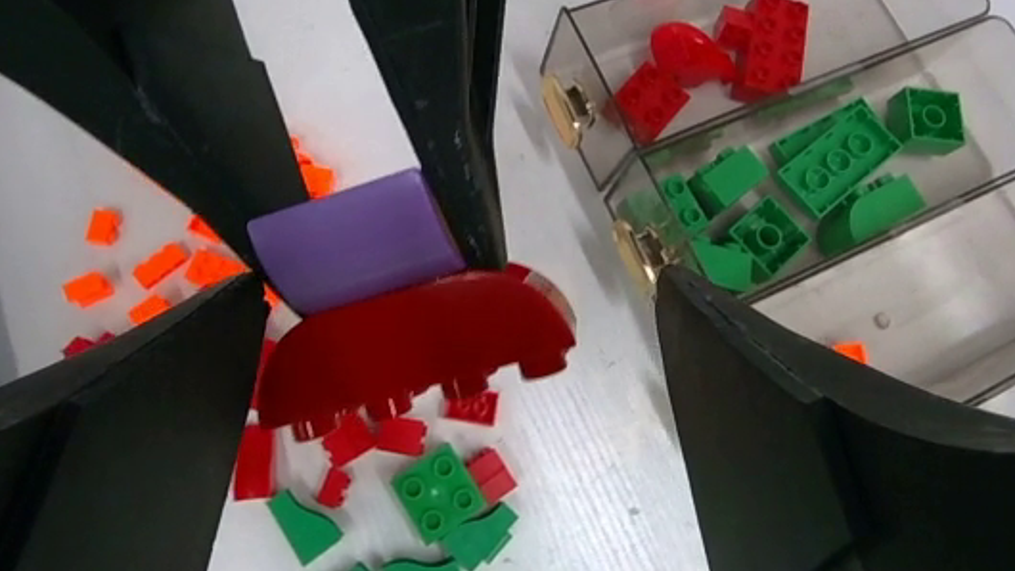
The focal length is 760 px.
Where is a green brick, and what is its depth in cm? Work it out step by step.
Location: (924, 115)
Opposite edges: (887, 120), (962, 120)
Apparent size = 962 - 887 = 75 px
Actual size ≈ 4.0 cm
Depth = focal length * actual size / apparent size = 760 * 4.0 / 75 = 40.5 cm
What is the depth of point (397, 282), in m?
0.142
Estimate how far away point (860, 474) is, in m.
0.069
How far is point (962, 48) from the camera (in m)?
0.421
